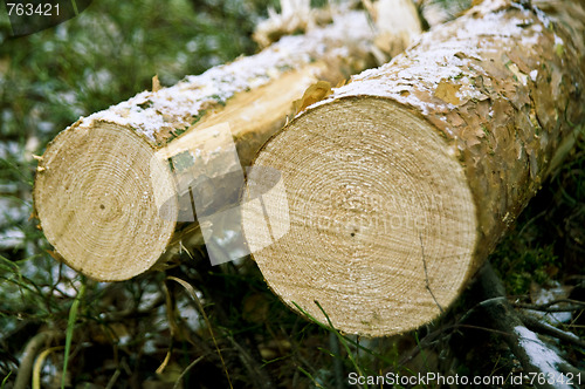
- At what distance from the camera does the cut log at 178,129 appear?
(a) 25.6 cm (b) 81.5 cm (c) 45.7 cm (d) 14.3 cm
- b
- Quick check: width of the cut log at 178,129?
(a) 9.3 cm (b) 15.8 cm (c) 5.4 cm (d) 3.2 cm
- b
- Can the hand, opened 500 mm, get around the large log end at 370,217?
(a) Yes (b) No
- a
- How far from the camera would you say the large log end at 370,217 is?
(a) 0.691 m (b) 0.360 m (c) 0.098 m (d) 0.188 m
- a
